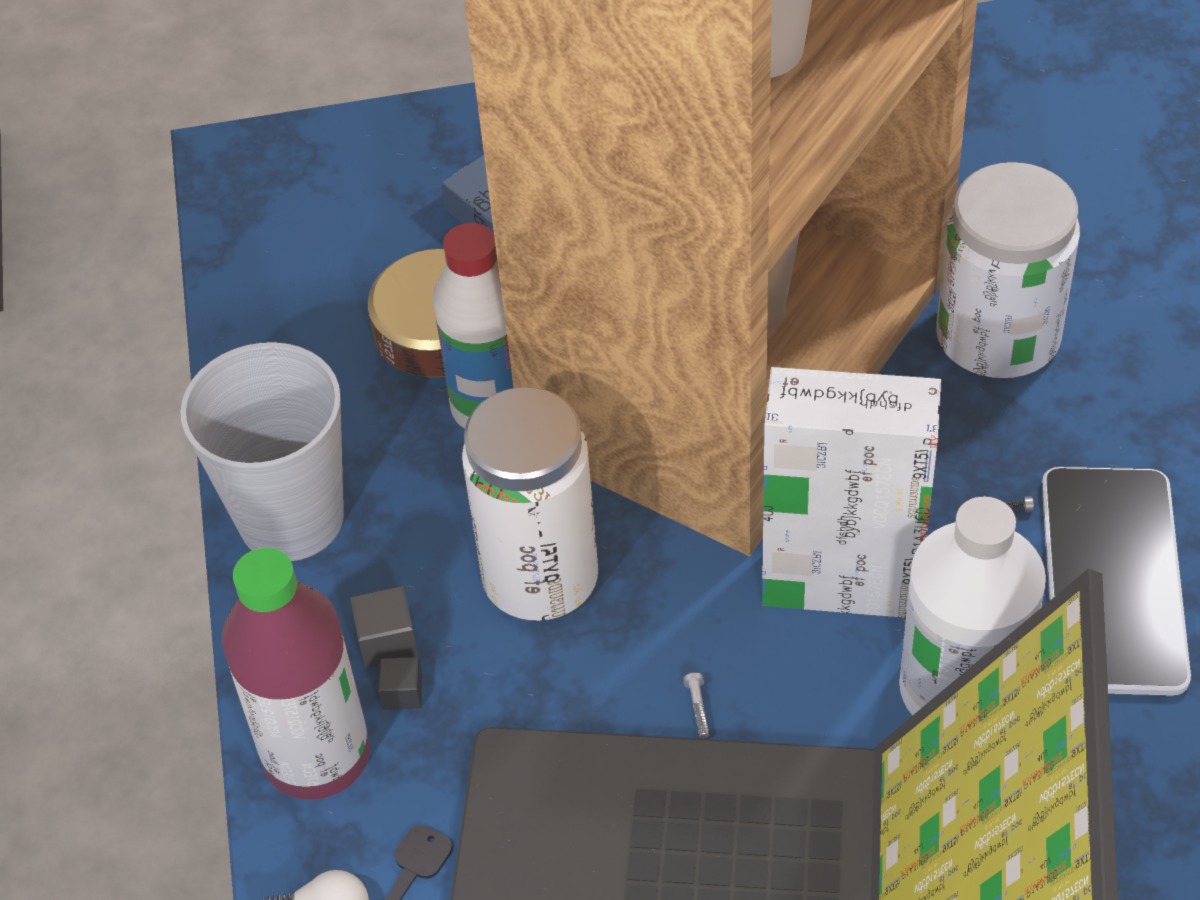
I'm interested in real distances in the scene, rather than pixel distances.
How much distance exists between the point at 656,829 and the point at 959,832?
6.92 inches

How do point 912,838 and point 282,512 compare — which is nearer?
point 912,838

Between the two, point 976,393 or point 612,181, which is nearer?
point 612,181

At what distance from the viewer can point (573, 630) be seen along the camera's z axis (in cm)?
130.3

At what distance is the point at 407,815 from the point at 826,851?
0.752 ft

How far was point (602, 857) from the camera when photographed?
1200 mm

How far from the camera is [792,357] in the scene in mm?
1398

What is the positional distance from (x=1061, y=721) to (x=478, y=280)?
438mm

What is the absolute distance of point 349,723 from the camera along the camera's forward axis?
1212mm

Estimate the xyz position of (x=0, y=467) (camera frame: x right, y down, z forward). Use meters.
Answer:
(-0.650, 0.019, 2.444)

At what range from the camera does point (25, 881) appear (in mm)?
2136

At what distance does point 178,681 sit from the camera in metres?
2.265

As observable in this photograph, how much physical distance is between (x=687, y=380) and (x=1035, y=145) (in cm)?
41.6

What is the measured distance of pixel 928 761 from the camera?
45.96 inches

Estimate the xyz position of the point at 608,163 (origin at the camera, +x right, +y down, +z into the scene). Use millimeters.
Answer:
(4, -144, 1133)

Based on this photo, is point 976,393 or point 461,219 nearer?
point 976,393

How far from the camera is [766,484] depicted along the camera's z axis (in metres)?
1.213
